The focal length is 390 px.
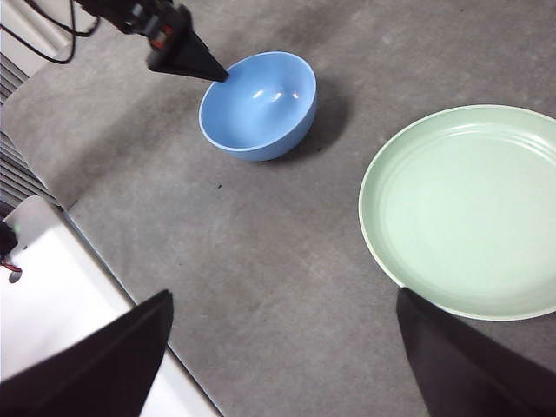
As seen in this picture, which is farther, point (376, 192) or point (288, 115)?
point (288, 115)

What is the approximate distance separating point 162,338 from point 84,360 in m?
0.033

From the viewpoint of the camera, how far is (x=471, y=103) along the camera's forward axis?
39.9 centimetres

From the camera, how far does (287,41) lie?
530 millimetres

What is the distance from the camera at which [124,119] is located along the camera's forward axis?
560 millimetres

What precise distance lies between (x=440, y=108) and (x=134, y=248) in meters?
0.368

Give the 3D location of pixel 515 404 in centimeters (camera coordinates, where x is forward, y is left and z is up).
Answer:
(6.9, -4.0, -3.5)

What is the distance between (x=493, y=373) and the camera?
2.96 inches

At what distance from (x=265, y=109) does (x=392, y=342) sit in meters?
0.298

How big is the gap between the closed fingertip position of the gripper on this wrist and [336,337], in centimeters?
23.4

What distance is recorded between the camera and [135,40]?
2.115 ft

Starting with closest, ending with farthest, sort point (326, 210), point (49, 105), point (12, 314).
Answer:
point (326, 210) < point (12, 314) < point (49, 105)

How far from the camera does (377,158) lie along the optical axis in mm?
373

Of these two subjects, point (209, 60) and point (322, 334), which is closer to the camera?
point (322, 334)

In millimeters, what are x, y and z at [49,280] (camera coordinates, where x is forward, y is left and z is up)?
(462, 276, -86)

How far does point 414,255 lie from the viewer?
34.4 centimetres

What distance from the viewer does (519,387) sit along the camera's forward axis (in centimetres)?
7.0

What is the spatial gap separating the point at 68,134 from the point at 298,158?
371 millimetres

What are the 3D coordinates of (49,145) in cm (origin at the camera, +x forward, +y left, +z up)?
(58.4, 34.9, 9.2)

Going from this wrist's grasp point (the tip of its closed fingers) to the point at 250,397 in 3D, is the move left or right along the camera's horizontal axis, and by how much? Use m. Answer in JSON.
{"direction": "left", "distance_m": 0.030}

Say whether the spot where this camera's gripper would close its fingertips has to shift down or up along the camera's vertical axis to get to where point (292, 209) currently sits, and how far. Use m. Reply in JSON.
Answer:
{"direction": "up", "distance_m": 0.027}

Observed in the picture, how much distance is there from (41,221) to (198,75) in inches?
11.27

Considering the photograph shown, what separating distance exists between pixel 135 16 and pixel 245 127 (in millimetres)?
160

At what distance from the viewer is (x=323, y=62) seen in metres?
0.492

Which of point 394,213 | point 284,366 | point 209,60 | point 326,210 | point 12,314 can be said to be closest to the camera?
point 284,366

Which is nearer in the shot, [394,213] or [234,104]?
[394,213]

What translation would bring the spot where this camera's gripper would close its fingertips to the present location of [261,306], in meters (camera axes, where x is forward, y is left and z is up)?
(0.248, 0.023, -0.064)
